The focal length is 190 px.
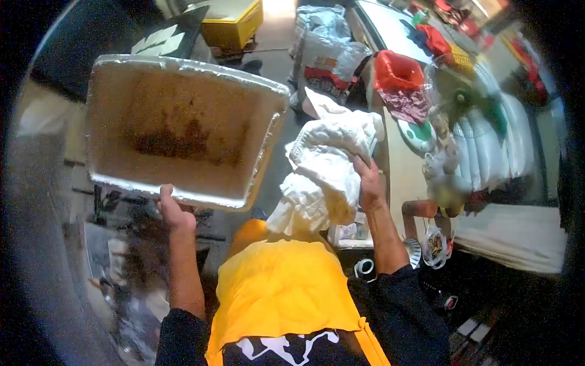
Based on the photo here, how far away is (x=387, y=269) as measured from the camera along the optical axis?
1.176 ft

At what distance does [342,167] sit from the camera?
411 mm

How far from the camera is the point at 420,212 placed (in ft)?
2.362

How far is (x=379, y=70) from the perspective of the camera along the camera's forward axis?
2.412ft

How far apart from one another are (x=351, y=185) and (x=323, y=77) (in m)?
0.842

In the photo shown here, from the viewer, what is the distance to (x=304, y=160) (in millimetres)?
408

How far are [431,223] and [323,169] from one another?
0.719 metres

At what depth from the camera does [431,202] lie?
2.329 feet

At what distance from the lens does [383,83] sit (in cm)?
73.5

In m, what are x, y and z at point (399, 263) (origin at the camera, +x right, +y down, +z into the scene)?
(0.255, 0.178, 0.347)

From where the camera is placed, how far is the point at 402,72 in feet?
2.179

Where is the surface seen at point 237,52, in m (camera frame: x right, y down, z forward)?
(-0.384, -1.010, 1.124)

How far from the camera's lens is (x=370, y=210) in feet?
1.343

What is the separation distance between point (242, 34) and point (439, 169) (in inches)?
59.50

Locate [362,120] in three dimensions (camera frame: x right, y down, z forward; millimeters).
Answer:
(177, -155, 402)

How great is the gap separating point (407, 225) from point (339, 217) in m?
0.506

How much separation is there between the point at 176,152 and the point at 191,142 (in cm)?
5.4
